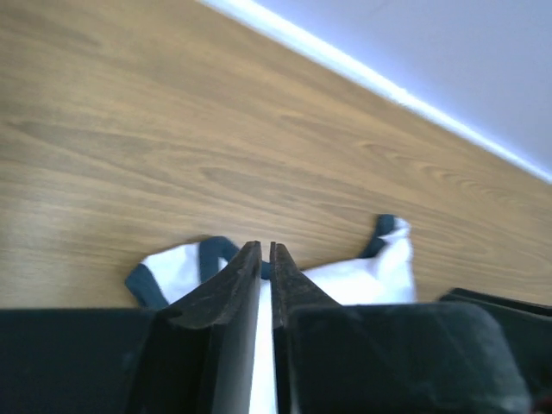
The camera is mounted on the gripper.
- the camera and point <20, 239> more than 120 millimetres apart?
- Yes
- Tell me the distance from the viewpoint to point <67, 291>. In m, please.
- 0.213 metres
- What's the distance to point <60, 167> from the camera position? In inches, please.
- 8.6 inches
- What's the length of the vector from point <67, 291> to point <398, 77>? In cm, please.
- 36.6 centimetres
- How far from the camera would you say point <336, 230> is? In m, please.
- 0.321 metres
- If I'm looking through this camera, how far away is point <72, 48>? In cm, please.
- 22.7 centimetres
